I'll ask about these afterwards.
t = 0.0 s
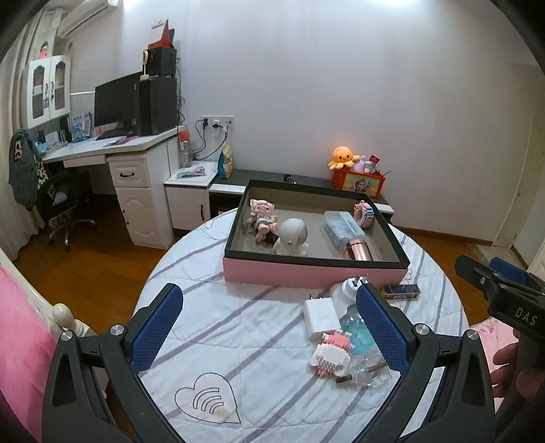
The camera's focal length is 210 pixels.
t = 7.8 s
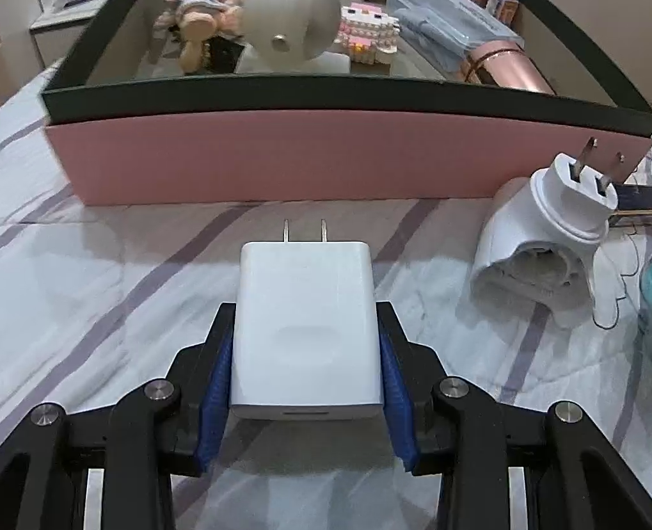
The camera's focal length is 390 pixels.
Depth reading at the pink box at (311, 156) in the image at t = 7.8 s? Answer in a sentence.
Its depth is about 14.0 cm.
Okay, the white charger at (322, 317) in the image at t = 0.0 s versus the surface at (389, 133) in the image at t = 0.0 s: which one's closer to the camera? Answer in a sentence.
It looks like the white charger at (322, 317) in the image at t = 0.0 s is nearer.
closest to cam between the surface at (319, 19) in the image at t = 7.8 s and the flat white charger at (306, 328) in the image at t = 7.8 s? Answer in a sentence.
Pretty sure it's the flat white charger at (306, 328) in the image at t = 7.8 s.
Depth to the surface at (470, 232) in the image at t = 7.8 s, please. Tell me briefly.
About 16.4 cm from the camera.
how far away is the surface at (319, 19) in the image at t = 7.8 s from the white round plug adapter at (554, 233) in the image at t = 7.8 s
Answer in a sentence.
They're about 12.0 cm apart.
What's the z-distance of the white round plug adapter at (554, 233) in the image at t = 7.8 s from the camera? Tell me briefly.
11.9 cm, roughly.
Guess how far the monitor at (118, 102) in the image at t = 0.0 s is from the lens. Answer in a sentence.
I'd estimate 107.0 cm.
